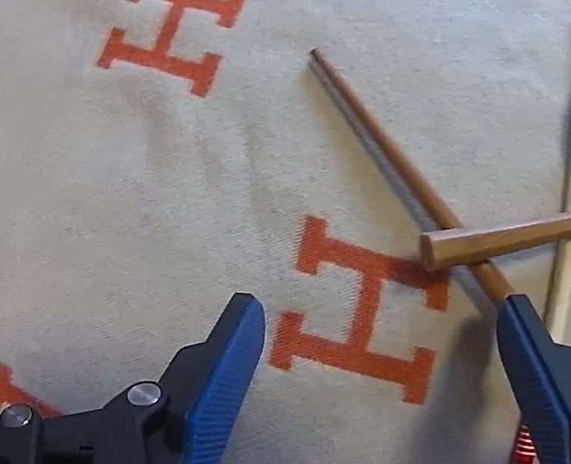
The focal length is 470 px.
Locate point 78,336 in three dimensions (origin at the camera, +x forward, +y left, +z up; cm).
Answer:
(13.2, 6.4, -3.3)

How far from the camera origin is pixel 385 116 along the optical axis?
143 millimetres

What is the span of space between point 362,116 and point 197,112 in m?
0.053

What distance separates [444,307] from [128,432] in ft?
0.308

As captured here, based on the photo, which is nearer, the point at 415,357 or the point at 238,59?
the point at 415,357

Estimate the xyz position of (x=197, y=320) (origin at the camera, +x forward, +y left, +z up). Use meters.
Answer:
(0.132, 0.026, -0.025)

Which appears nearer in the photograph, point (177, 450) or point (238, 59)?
point (177, 450)

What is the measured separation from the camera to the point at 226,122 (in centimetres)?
14.4

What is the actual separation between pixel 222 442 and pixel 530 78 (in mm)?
151

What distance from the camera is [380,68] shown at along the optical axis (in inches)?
5.78

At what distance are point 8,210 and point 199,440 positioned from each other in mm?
110

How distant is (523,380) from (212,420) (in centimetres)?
6.5

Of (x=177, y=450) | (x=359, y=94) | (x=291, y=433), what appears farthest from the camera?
(x=359, y=94)

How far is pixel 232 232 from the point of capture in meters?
0.137

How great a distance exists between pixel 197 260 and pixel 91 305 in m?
0.037

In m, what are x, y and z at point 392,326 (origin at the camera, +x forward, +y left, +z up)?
(0.130, -0.030, -0.027)

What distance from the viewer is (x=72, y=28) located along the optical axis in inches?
6.10

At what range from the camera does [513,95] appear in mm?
144

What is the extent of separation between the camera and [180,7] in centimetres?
15.4

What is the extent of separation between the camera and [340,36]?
0.492 ft

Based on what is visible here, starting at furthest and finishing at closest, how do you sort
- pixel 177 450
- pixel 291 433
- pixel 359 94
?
1. pixel 359 94
2. pixel 291 433
3. pixel 177 450

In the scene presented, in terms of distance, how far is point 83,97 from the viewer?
0.148 metres
